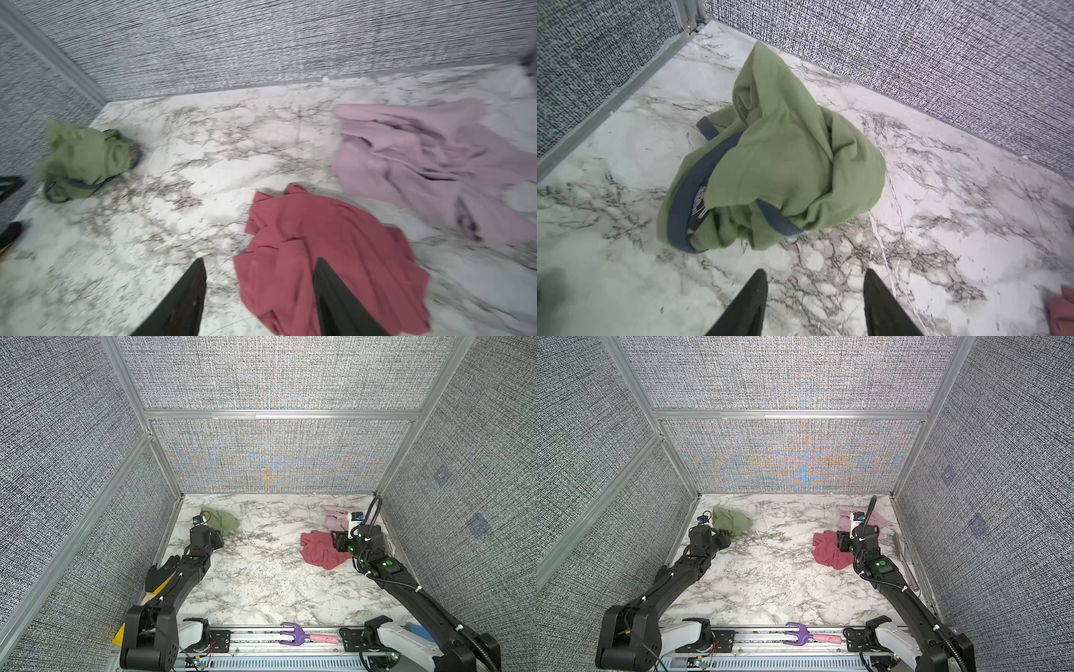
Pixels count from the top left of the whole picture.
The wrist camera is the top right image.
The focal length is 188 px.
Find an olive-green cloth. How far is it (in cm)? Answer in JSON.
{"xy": [784, 162], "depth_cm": 15.3}
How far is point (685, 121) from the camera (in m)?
0.255
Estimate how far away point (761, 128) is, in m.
0.158
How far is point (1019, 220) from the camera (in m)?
0.350
